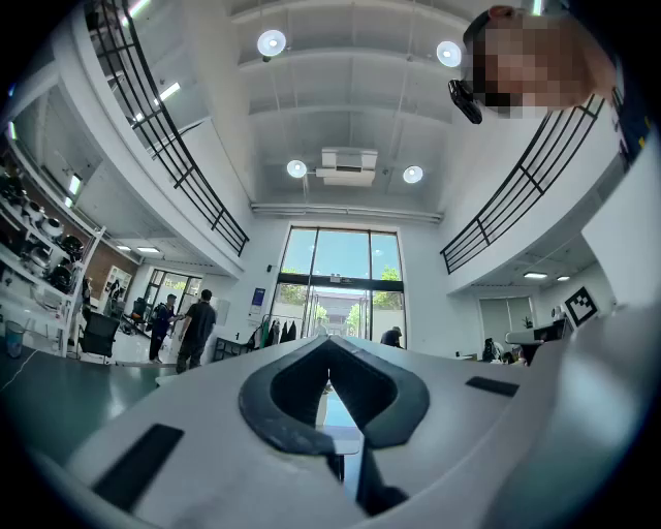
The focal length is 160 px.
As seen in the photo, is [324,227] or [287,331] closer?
[287,331]

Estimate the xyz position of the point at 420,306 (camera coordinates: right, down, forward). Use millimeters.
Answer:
(2435, 1227, 3702)

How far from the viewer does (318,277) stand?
438.5 centimetres

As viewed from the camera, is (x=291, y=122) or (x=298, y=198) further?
(x=298, y=198)

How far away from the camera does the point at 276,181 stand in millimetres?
5097

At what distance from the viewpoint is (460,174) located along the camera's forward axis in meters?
3.434

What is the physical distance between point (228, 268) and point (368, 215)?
4.438m

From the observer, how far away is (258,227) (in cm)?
492.2

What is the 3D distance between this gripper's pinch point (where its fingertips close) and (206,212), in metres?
4.155

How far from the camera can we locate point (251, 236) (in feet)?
15.635

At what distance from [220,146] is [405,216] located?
575.5 cm

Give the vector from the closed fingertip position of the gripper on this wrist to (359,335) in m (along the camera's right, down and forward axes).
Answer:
(0.810, 1.953, 3.766)

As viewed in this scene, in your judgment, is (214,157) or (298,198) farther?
(298,198)

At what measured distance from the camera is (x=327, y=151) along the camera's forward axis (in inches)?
138.89

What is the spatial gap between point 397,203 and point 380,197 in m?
0.622

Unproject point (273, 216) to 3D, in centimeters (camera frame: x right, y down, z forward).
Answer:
(-196.3, -154.0, 516.3)

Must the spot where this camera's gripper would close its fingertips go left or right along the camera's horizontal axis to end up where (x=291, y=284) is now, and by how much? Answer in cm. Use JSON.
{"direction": "left", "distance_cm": 108.0}

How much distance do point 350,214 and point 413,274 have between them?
8.875 ft

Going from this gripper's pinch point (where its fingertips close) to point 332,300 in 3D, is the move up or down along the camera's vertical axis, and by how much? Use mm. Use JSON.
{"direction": "down", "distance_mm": 1083}

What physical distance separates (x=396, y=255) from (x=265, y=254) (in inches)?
158.92

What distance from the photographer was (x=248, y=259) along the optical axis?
4.363m

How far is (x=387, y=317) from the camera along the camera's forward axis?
152.93 inches

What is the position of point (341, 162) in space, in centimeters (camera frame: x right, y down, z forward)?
(29.3, -237.9, 341.7)

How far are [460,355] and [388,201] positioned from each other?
17.045 feet

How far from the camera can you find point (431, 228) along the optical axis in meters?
4.786
